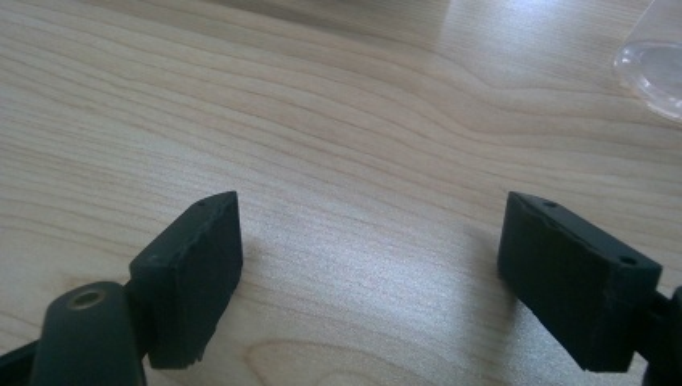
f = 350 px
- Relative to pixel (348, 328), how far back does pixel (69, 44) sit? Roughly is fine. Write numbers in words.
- fifty-seven millimetres
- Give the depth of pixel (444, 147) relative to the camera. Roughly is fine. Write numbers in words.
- one hundred twenty-four millimetres
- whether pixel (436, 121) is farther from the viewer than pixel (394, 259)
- yes
